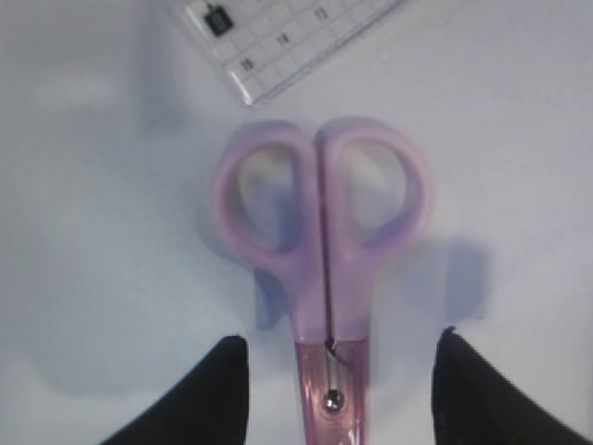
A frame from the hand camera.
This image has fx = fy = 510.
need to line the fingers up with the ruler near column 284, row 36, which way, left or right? left
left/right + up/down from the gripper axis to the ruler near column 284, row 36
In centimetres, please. left by 1.3 centimetres, up by 7.3 centimetres
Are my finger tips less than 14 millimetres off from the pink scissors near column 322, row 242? nope
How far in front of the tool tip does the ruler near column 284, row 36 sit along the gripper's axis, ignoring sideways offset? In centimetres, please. 2.2 centimetres
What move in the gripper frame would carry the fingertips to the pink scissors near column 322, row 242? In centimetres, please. left by 0.5 centimetres, up by 2.5 centimetres, forward by 1.7 centimetres
